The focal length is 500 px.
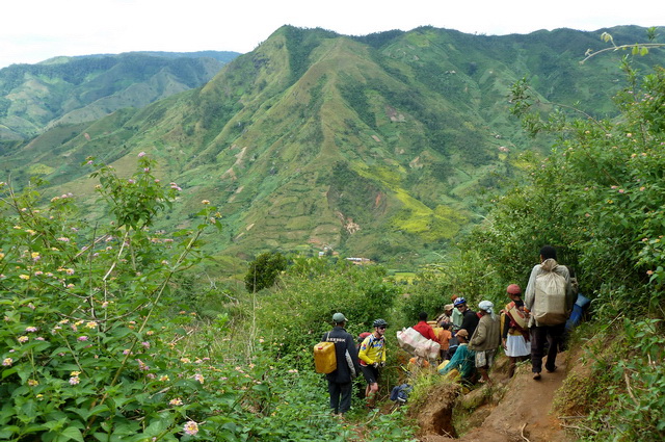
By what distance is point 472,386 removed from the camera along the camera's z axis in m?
8.04

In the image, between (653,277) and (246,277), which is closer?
(653,277)

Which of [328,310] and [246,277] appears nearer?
[328,310]

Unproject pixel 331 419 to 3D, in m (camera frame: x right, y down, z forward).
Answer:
(0.00, 1.85, 4.68)

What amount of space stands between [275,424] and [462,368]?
192 inches

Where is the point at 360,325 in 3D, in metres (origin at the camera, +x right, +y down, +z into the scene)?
(0.62, 2.34, 11.27)

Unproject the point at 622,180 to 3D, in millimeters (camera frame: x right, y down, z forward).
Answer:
(3385, -472, 5836)

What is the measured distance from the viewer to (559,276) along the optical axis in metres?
6.19

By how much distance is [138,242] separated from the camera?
13.4 feet

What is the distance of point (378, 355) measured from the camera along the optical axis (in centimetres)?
826

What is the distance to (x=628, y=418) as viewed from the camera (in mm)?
4074

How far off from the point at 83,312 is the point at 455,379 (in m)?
5.47

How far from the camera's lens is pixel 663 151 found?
5086 mm

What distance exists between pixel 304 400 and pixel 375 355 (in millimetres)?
2921

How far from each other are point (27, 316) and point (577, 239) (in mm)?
6583

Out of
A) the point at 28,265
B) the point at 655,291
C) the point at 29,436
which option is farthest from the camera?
the point at 655,291

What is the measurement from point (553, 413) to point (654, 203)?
2568 mm

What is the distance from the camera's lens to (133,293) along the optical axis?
11.7 ft

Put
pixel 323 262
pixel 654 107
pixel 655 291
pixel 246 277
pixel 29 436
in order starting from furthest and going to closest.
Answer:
pixel 246 277
pixel 323 262
pixel 654 107
pixel 655 291
pixel 29 436

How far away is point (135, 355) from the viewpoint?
331 cm

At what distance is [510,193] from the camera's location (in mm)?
9594

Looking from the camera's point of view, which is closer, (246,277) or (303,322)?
(303,322)

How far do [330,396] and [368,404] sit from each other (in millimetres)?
1281
